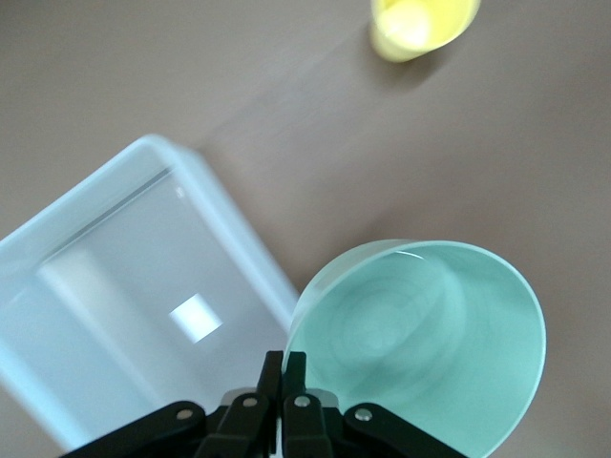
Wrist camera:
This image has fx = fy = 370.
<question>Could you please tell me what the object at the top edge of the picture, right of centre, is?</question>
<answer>A yellow cup</answer>
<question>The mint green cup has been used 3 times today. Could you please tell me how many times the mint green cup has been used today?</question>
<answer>The mint green cup has been used 3 times today.</answer>
<question>Find the depth of the spot at pixel (575, 420). (Unit: metres)</question>
<answer>0.448 m</answer>
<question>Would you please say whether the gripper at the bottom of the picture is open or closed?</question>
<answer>It looks closed</answer>
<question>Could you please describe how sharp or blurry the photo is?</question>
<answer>The photo is somewhat blurry, especially around the bin on the left.</answer>
